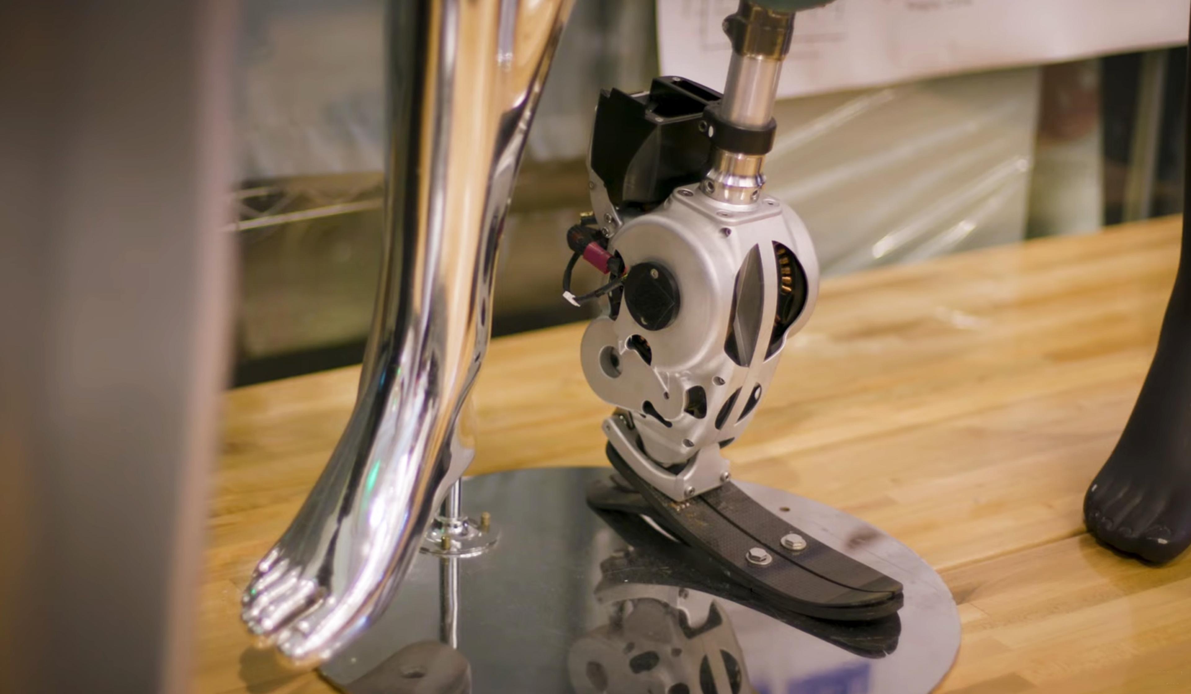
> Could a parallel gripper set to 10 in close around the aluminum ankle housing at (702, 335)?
Yes.
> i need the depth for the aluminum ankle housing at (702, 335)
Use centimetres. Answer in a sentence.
Seen from the camera, the aluminum ankle housing at (702, 335) lies at a depth of 112.1 cm.
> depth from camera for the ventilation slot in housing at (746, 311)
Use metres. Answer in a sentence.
The depth of the ventilation slot in housing at (746, 311) is 1.129 m.
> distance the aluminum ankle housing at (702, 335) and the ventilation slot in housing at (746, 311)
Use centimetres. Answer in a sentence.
The segment joining the aluminum ankle housing at (702, 335) and the ventilation slot in housing at (746, 311) has a length of 3.0 cm.
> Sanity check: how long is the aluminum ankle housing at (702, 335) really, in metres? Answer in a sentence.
The overall length of the aluminum ankle housing at (702, 335) works out to 0.179 m.
